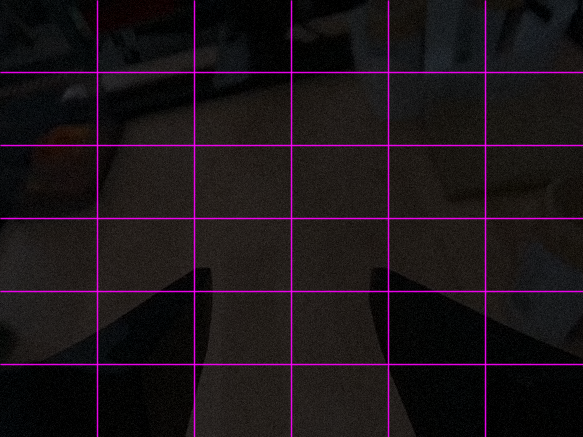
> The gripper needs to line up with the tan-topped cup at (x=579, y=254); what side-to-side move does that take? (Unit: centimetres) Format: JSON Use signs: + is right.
{"right_cm": 15.2}
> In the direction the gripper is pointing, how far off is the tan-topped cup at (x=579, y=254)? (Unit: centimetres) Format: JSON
{"result_cm": 8.1}
